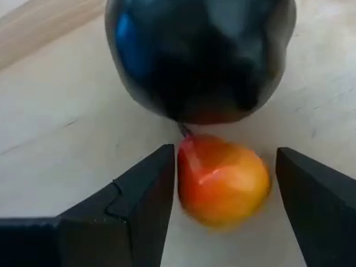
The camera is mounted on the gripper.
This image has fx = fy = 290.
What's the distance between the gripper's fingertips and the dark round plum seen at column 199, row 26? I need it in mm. Looks like 57 mm.
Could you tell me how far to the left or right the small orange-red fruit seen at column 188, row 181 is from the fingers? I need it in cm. I'd say 1.4 cm to the left.
